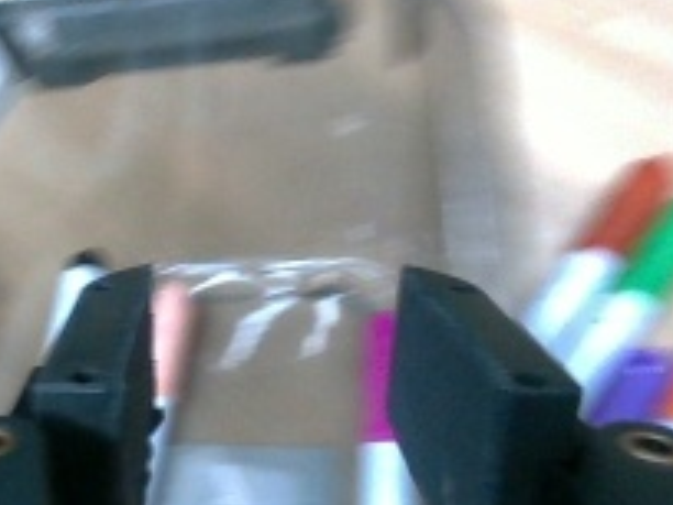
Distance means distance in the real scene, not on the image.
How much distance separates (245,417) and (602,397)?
11.8 centimetres

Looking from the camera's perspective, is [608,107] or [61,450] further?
[608,107]

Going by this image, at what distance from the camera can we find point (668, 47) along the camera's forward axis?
315 millimetres

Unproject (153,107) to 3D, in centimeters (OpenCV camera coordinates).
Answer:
(-8.7, -6.9, 33.5)

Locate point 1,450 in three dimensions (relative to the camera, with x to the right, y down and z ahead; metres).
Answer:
(-0.032, 0.019, 0.064)

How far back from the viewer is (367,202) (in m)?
0.30

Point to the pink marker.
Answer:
(173, 335)

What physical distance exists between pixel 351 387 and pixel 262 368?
1.34 inches

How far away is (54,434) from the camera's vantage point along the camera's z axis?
0.226ft

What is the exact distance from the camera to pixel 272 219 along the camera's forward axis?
0.979 feet

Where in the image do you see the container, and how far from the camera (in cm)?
[199, 1], 18.5 cm

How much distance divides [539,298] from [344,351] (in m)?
0.07

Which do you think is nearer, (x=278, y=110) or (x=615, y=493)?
(x=615, y=493)

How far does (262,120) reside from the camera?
0.32 m

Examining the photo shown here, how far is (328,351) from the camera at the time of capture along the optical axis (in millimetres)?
270

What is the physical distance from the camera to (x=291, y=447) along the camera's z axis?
0.834ft

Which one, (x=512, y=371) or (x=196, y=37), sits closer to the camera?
(x=512, y=371)

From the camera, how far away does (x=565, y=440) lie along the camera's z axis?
0.07 m

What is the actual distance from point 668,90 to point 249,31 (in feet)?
0.61
